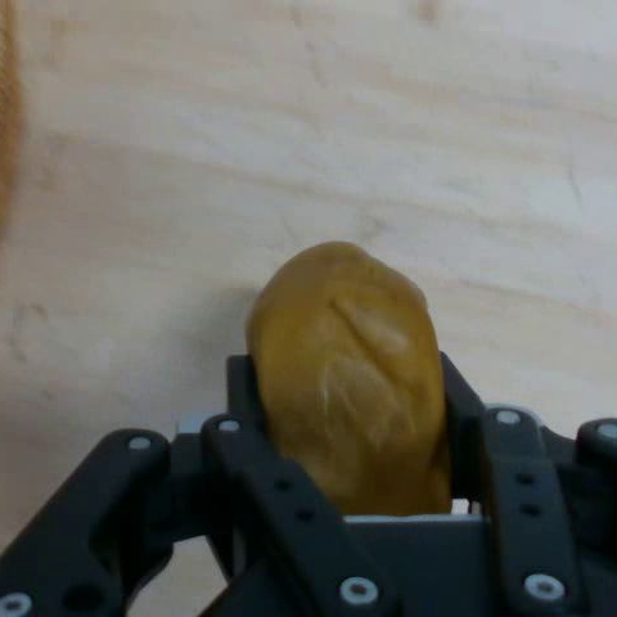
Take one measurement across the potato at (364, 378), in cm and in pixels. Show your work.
True size ≈ 3.9 cm
Edges: (257, 388), (441, 372)
Size in pixels = √((441 - 257)² + (388 - 372)²) = 185 px
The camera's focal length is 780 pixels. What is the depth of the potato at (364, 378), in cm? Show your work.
Distance = focal length · true size / size in pixels = 780 · 3.9 / 185 = 16.4 cm
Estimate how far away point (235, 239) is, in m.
0.275
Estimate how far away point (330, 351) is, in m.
0.164
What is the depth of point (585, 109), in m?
0.276
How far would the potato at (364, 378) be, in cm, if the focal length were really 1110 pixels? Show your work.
Distance = focal length · true size / size in pixels = 1110 · 3.9 / 185 = 23.4 cm
